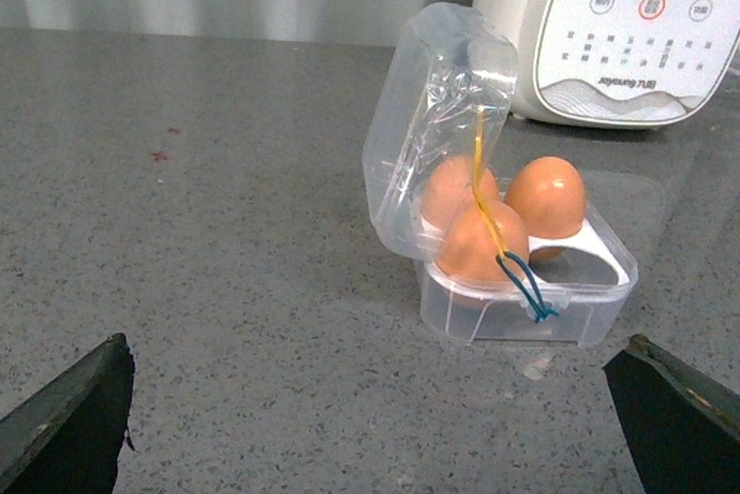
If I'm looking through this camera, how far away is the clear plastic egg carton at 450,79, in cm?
22.8

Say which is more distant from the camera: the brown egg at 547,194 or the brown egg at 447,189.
brown egg at 547,194

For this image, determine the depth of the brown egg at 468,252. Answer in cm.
25.7

